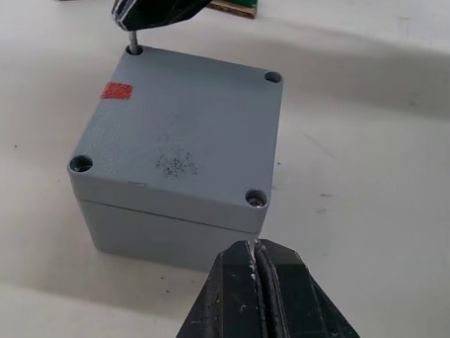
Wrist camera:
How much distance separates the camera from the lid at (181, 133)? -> 14.8cm.
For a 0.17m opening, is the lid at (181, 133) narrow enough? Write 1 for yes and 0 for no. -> 1
